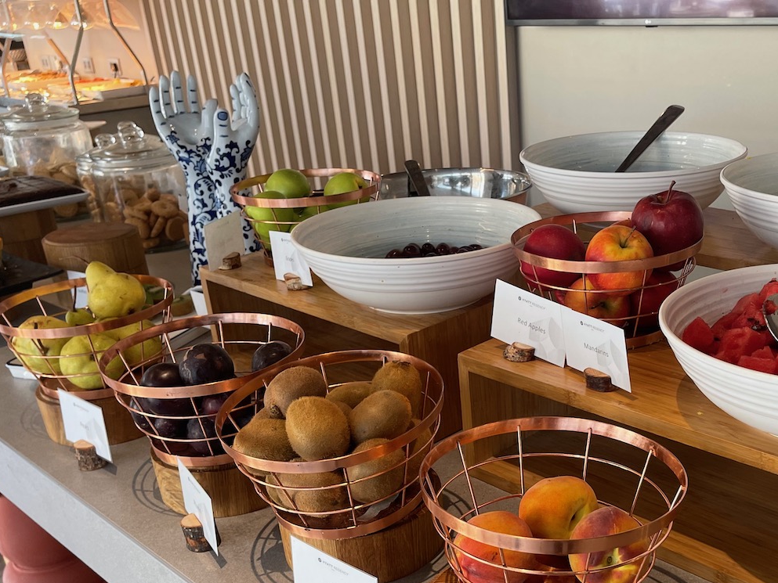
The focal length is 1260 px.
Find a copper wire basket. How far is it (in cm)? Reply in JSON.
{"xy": [540, 563], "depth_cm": 111.7}
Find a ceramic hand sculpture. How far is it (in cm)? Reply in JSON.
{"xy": [208, 150], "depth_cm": 194.1}
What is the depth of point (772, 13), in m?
2.581
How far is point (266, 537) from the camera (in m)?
1.416
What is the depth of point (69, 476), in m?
1.594
